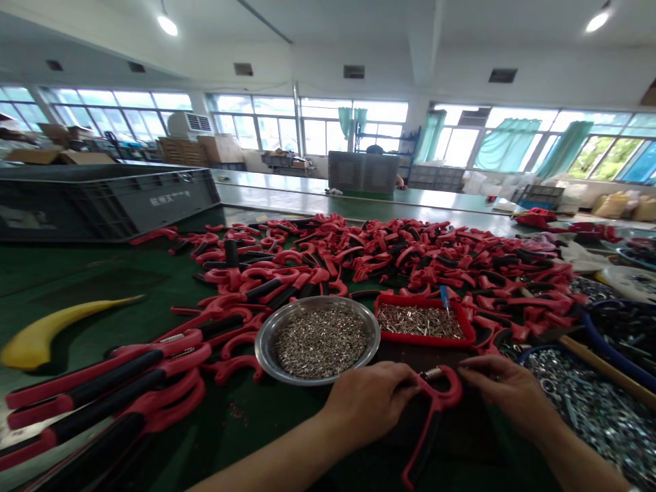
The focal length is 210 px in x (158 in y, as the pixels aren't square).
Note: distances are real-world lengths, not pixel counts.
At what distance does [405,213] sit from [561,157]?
4272 mm

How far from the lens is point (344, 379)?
240mm

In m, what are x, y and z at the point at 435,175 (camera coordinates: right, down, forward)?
(2.510, -2.190, 4.568)

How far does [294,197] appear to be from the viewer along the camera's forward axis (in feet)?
25.590

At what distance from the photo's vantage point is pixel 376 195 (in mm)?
1945

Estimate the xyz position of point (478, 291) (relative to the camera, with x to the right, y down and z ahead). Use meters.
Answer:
(0.382, 0.152, 0.471)

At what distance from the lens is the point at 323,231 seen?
765 mm

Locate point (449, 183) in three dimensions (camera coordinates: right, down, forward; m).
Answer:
(2.862, -1.980, 4.558)

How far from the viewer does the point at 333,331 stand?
375 millimetres

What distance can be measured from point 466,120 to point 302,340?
6.531 metres

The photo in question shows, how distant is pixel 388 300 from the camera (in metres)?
0.451

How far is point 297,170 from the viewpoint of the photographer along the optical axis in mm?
6552

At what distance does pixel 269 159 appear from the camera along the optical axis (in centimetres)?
681.8

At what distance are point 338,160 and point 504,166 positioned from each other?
19.057ft

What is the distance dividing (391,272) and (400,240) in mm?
184

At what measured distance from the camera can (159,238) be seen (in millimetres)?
821

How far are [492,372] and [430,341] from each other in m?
0.098
